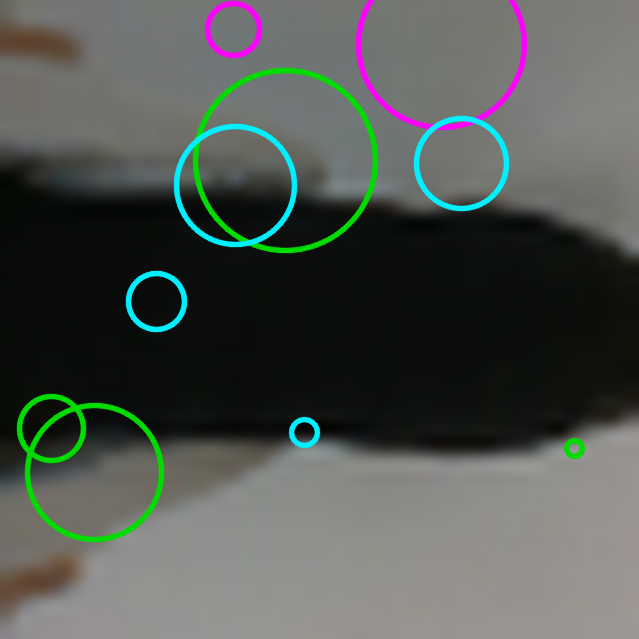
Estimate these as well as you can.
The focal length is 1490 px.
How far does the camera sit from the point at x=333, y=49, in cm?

24.9 centimetres.

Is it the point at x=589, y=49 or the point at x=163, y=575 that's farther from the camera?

The point at x=589, y=49.

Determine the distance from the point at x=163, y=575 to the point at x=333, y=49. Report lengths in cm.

9.1 centimetres.

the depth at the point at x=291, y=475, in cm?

24.8 centimetres.

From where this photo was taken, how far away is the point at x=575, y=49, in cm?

27.3 centimetres.

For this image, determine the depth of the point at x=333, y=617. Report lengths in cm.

25.9 centimetres.

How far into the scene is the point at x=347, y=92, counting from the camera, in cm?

25.0 centimetres.

